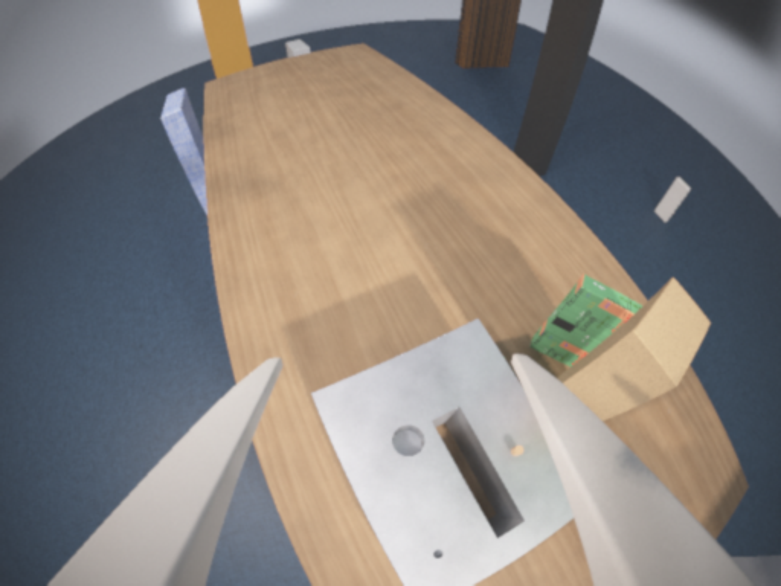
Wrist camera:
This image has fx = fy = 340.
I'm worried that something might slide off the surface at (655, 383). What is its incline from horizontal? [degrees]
90°.
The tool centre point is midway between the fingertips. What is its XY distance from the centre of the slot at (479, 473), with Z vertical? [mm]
76 mm.
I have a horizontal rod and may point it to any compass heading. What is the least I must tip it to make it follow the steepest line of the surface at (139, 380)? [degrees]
0°.
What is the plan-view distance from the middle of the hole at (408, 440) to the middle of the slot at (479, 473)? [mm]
62 mm.
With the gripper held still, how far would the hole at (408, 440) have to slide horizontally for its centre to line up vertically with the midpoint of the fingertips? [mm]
14 mm.
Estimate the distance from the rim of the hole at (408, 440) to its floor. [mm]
28 mm.
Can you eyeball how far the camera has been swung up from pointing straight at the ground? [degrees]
32°.
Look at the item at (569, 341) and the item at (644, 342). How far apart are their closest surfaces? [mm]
13 mm.
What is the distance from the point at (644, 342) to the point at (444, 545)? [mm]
195 mm.
